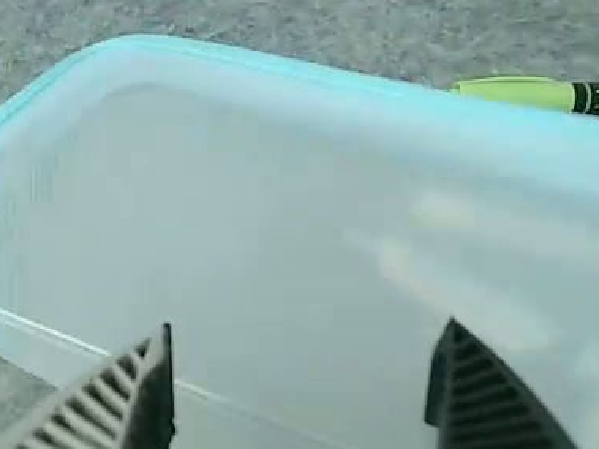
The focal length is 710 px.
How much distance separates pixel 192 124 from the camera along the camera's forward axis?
20.3cm

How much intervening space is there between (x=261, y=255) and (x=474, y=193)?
0.190 ft

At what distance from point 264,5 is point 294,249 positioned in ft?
0.418

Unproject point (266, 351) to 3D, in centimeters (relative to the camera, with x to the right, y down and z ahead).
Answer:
(-0.8, 3.0, 16.6)

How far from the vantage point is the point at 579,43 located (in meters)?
0.270

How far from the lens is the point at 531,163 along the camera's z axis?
0.621ft

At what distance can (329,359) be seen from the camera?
0.542 feet

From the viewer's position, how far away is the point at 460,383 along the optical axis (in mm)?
97

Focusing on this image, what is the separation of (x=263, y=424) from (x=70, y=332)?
5.1 centimetres

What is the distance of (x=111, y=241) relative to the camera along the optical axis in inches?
7.11

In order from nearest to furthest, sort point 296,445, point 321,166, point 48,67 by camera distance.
point 296,445 < point 321,166 < point 48,67

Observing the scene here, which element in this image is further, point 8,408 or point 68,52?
point 68,52

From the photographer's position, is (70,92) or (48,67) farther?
(48,67)

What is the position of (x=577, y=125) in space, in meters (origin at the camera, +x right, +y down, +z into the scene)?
(0.071, -0.025, 0.187)

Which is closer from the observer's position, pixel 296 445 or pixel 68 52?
pixel 296 445

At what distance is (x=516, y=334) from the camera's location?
0.553 feet

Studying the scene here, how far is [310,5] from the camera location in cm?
27.2

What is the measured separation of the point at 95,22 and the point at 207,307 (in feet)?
0.468

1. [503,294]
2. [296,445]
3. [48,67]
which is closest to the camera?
[296,445]

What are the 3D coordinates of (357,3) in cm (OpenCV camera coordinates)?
(2.2, -8.4, 27.4)

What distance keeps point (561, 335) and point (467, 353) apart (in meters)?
0.073

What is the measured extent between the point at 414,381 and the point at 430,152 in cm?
6.5

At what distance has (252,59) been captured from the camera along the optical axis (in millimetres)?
209
